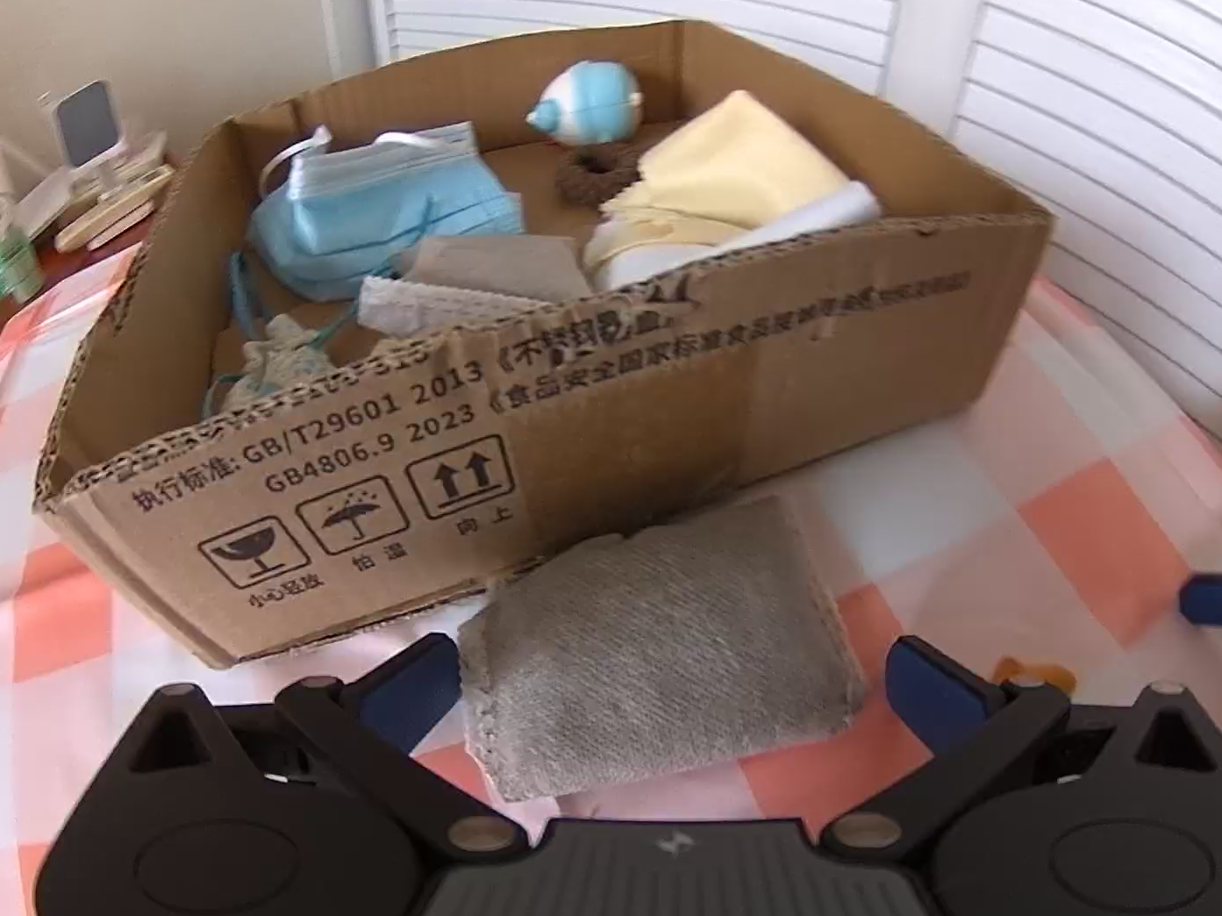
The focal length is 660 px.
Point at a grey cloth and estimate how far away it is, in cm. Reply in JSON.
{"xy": [660, 650], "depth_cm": 13.9}
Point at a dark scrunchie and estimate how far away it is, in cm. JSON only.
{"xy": [591, 175], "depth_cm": 24.7}
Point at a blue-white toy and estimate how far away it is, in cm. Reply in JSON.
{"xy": [591, 103], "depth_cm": 26.6}
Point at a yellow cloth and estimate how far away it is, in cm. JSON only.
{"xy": [737, 168], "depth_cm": 21.0}
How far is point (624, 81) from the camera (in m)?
0.27
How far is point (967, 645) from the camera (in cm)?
15.7
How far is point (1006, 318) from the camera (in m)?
0.17
